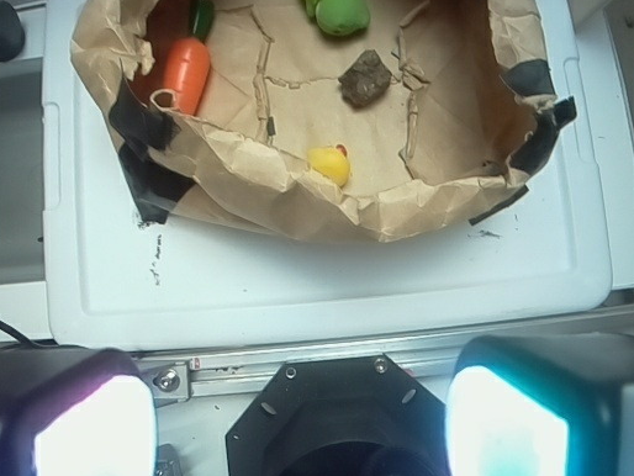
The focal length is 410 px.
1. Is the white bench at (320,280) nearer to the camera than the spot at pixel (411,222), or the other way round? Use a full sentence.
Of the spot at pixel (411,222) and the white bench at (320,280), the lower depth value goes to the spot at pixel (411,222).
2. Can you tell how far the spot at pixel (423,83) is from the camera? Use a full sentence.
The camera is separated from the spot at pixel (423,83) by 30.2 centimetres.
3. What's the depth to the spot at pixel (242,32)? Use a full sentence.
The estimated depth of the spot at pixel (242,32) from the camera is 30.0 centimetres.
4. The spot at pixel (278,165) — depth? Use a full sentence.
Along the camera's viewing axis, the spot at pixel (278,165) is 18.8 centimetres out.
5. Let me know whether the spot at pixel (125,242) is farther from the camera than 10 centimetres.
Yes
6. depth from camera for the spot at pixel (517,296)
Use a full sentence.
In this image, the depth of the spot at pixel (517,296) is roughly 29.5 centimetres.
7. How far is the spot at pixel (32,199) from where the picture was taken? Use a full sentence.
From the lens, the spot at pixel (32,199) is about 29.8 centimetres away.
